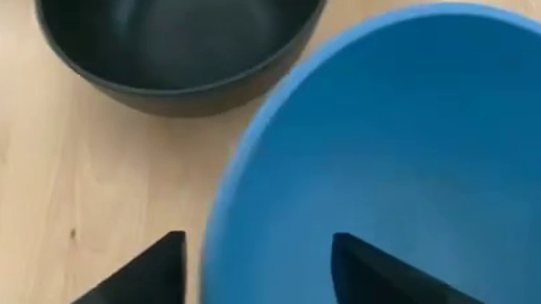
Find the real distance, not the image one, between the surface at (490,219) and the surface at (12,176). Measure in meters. about 0.254 meters
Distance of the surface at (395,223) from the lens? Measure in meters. about 0.153 meters
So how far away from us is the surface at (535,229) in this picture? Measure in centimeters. about 14.4 centimeters
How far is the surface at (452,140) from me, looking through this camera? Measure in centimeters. about 14.8 centimeters
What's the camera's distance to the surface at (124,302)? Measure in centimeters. about 6.4 centimeters
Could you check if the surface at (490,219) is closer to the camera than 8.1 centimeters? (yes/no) no
